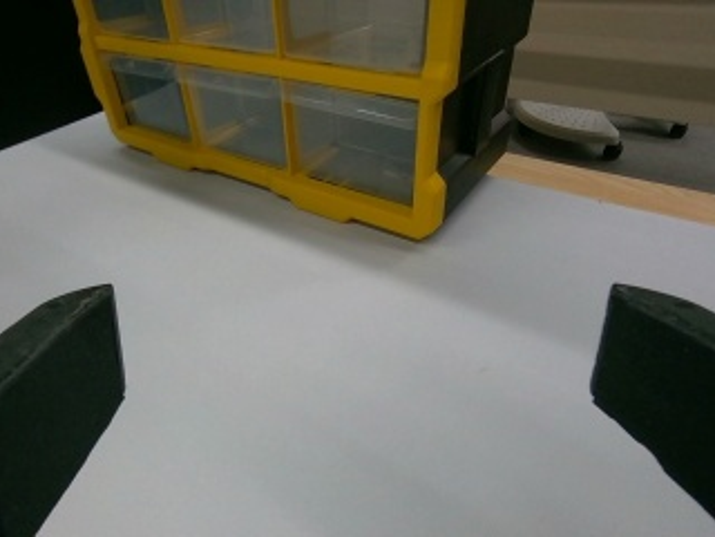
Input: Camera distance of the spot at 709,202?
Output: It's roughly 17.1 in from the lens.
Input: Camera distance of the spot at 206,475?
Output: It's roughly 8.8 in from the lens.
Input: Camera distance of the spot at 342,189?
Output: It's roughly 15.3 in from the lens.
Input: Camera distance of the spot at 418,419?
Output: It's roughly 9.8 in from the lens.
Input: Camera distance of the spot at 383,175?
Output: It's roughly 14.4 in from the lens.
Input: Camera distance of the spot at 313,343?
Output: It's roughly 11.5 in from the lens.
